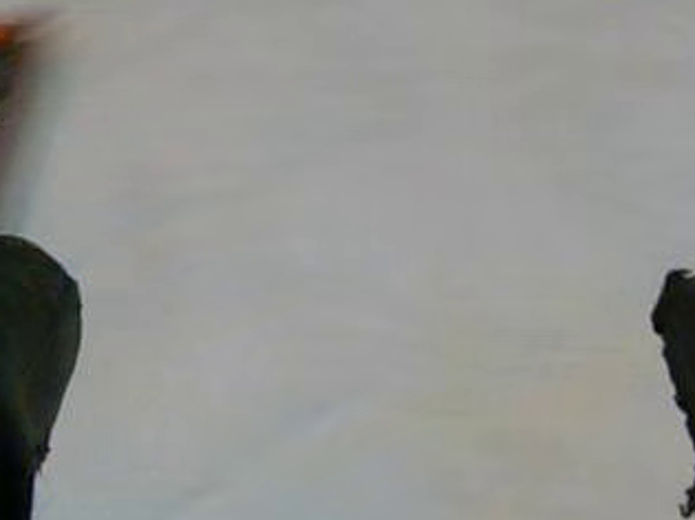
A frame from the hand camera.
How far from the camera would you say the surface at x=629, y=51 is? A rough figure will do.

Approximately 364 millimeters

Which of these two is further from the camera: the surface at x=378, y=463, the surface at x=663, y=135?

The surface at x=663, y=135

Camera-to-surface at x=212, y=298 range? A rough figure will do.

Approximately 312 millimeters

